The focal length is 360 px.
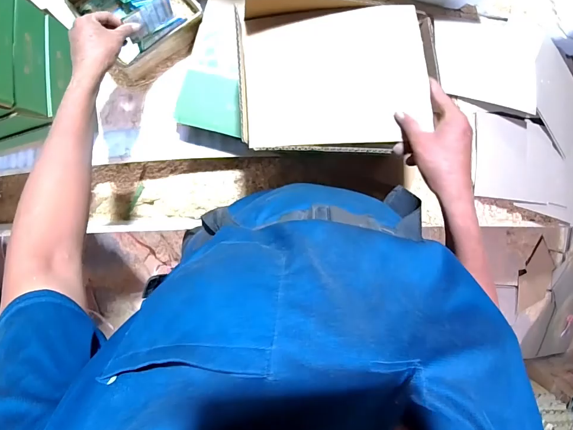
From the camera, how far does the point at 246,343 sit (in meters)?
0.17

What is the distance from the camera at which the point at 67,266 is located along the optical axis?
30.5 centimetres

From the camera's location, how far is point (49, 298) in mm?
234

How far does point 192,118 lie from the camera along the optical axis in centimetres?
57.3

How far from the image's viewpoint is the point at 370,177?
0.65 meters

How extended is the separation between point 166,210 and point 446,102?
551 millimetres

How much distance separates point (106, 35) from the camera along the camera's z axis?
39.7 centimetres

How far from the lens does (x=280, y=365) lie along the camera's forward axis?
0.16 meters

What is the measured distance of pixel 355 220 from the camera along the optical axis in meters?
0.30

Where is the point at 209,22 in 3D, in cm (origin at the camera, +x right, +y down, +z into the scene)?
(-11.5, -33.3, 55.4)

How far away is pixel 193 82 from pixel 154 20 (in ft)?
0.42

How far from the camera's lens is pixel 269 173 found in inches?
26.48

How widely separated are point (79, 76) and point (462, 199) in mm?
464

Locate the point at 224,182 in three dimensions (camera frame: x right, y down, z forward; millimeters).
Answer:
(-120, -63, 696)

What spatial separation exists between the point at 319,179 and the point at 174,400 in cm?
55.6

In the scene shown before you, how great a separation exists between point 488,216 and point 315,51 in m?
0.57

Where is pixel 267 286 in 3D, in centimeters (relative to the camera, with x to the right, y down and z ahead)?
(-1.0, 3.8, 19.4)
